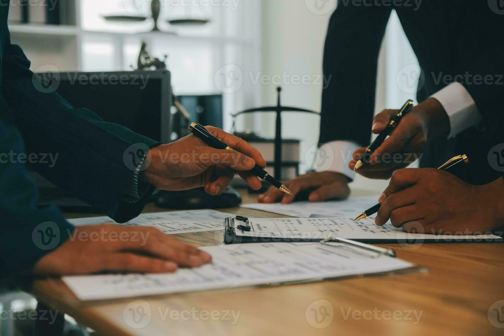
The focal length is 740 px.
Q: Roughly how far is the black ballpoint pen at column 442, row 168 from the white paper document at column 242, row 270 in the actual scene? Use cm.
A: about 31.8 centimeters
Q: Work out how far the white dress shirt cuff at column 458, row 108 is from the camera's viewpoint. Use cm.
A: about 93.4 centimeters
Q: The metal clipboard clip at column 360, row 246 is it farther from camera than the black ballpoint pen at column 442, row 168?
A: no
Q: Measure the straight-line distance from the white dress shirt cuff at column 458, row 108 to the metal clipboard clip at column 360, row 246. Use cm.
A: about 31.5 centimeters
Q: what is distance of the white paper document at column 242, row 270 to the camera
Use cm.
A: about 64.2 centimeters
